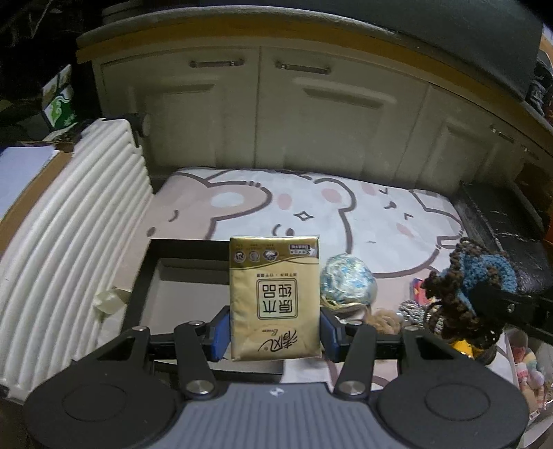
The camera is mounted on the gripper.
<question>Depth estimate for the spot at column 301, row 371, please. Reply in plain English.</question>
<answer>About 286 mm from the camera.</answer>
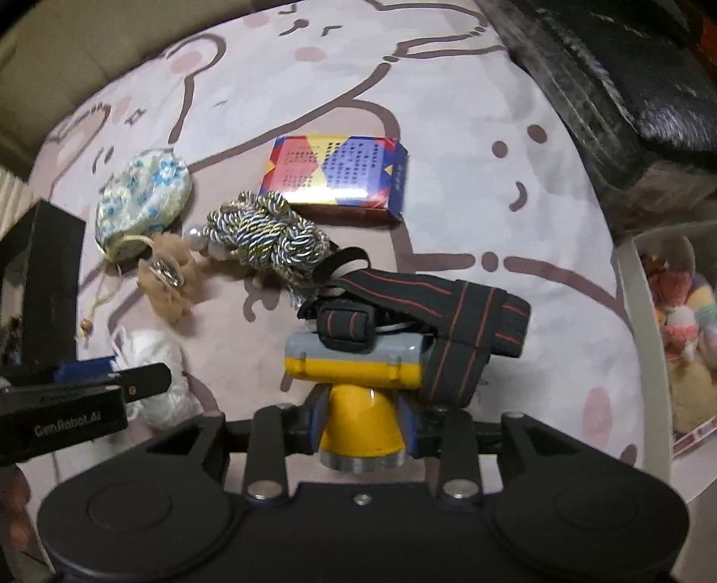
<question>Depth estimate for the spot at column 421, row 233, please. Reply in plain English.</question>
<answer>About 211 mm from the camera.</answer>
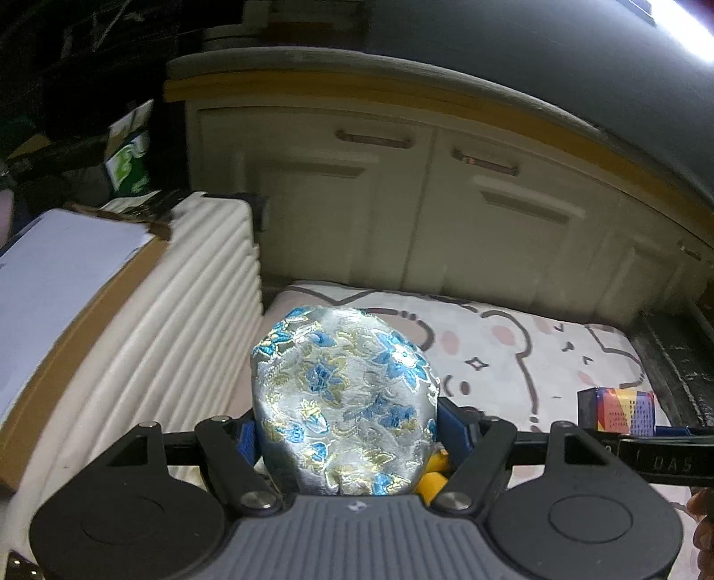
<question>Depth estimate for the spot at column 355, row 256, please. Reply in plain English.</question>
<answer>About 520 mm from the camera.</answer>
